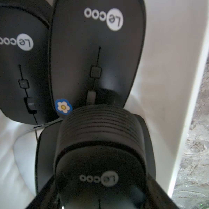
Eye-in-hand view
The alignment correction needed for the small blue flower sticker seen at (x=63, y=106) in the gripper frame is 3 cm left and 5 cm up.
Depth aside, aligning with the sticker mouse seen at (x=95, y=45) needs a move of 0 cm left and 9 cm up.
